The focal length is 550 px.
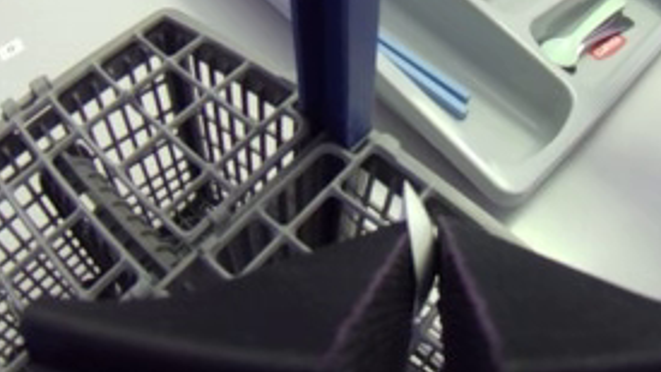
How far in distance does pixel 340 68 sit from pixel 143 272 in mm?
66

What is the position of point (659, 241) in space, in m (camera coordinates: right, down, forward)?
(0.179, 0.038, 0.263)

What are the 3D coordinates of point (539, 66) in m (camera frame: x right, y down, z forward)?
(0.116, -0.066, 0.281)

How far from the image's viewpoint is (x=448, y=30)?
0.319 metres

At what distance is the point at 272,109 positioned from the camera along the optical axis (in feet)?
0.528

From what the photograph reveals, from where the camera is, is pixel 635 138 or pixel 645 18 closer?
pixel 635 138

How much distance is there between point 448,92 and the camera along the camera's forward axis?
31.0cm

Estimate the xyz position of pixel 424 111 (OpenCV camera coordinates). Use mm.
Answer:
(45, -36, 256)

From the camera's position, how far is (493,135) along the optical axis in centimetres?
29.6

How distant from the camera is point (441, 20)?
1.049ft

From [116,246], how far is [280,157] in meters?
0.048

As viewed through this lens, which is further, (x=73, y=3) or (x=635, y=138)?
(x=73, y=3)

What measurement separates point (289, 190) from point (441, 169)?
0.162m

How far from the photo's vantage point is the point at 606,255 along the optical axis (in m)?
0.259

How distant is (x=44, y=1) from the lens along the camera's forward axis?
341 mm

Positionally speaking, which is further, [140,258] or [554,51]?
[554,51]

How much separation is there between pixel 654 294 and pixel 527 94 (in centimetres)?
13.6

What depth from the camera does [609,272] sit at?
25.4cm

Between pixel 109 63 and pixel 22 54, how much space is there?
0.213m

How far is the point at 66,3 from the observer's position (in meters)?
0.342

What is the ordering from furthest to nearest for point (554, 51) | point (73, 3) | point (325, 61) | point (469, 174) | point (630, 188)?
point (73, 3) → point (554, 51) → point (630, 188) → point (469, 174) → point (325, 61)

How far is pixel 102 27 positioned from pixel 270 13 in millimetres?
116

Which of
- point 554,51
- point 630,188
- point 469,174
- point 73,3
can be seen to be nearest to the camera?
point 469,174
